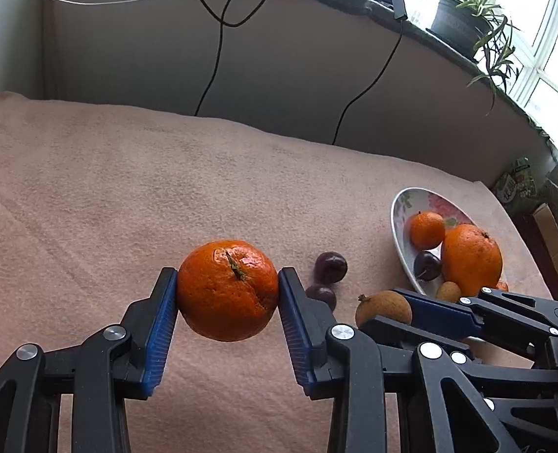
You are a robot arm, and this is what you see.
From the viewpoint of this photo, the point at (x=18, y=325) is 0.113m away.
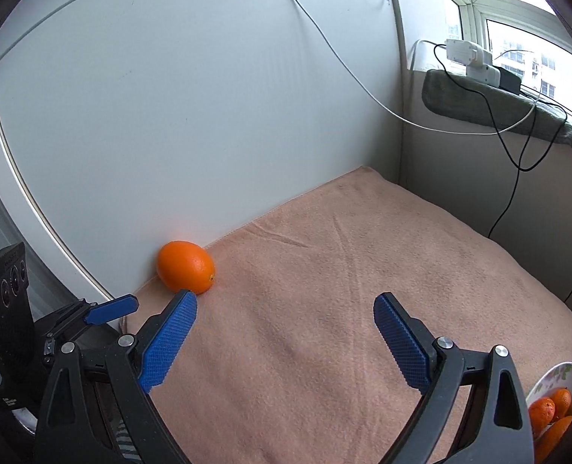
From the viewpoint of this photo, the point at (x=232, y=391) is 0.172m away.
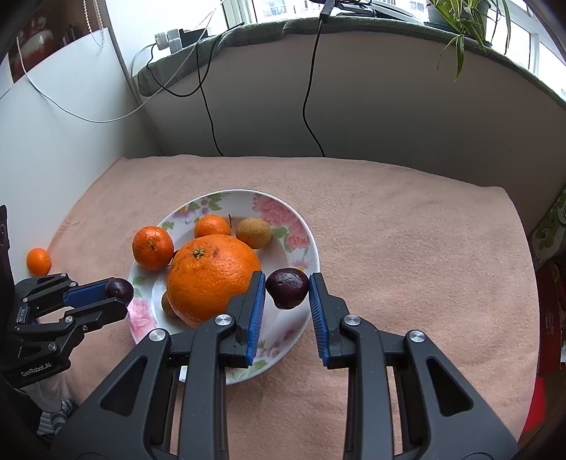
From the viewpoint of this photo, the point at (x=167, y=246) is 0.174m away.
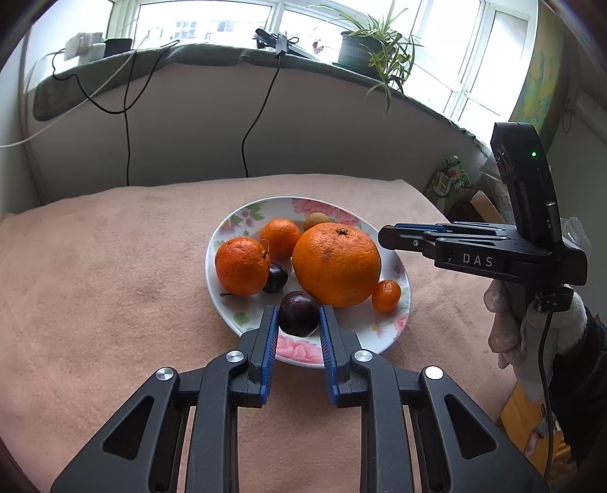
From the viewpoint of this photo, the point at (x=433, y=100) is 1.350m away.
